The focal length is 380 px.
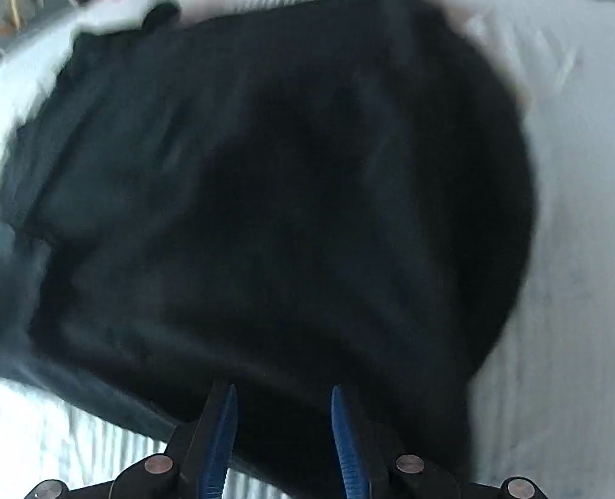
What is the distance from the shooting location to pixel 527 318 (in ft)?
0.55

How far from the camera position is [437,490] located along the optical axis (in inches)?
2.49

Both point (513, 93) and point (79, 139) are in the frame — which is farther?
point (79, 139)

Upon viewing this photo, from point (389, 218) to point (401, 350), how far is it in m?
0.07

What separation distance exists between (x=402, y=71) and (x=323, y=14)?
106 mm

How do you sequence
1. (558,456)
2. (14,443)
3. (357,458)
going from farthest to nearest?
(14,443)
(558,456)
(357,458)

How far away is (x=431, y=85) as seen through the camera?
0.21 meters

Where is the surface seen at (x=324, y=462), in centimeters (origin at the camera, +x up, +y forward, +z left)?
(-9.8, 15.2, -0.9)

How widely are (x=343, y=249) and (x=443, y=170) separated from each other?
7.0 centimetres

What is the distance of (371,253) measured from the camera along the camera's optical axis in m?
0.18

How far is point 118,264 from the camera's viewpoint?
0.22 meters

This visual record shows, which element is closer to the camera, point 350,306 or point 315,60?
point 350,306

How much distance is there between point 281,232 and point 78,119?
0.25 metres

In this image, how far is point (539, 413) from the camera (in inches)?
5.85

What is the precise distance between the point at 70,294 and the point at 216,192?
0.13 metres

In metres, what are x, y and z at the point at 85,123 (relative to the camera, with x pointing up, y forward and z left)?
(0.123, 0.287, 0.202)

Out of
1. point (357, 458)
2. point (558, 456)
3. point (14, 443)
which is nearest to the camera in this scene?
point (357, 458)

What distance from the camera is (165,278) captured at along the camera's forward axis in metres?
0.20

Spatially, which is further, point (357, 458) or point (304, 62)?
point (304, 62)

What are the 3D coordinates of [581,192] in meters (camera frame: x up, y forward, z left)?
(0.040, 0.181, -0.167)

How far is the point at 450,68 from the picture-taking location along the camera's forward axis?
0.22 m

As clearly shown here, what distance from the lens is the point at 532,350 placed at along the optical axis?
0.16 meters

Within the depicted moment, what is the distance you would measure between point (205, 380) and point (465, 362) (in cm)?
12.9
